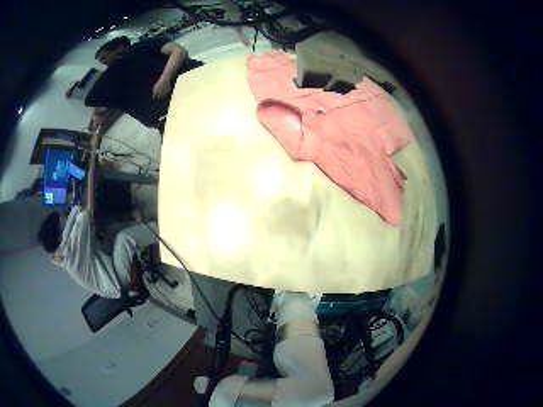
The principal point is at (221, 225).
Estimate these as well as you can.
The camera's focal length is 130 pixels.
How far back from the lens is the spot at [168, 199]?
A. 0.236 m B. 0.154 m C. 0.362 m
C.
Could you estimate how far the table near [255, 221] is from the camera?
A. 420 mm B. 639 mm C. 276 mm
C.
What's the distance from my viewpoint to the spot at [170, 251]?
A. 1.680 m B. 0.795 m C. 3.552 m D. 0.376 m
D.
